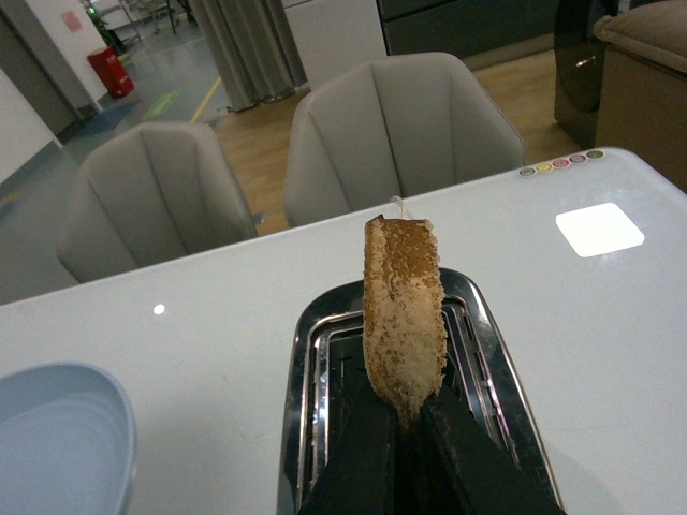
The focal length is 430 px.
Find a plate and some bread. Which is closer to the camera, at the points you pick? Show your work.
Plate: pixel (68, 429), depth ~ 25.8 cm
Bread: pixel (404, 337), depth ~ 8.6 cm
Comparison: 8.6 < 25.8
Answer: bread
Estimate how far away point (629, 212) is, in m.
0.59
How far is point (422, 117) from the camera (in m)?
0.87
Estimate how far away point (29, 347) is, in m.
0.72
